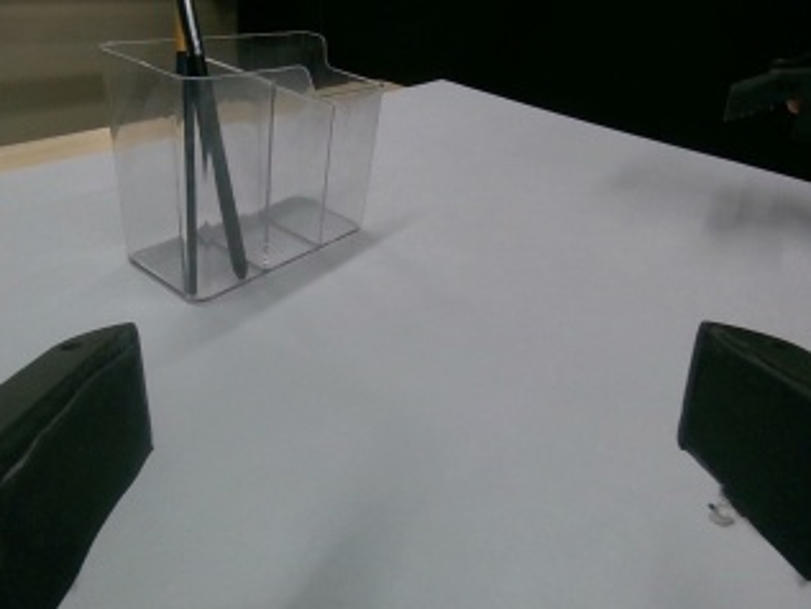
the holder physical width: 13 cm
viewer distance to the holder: 23 cm
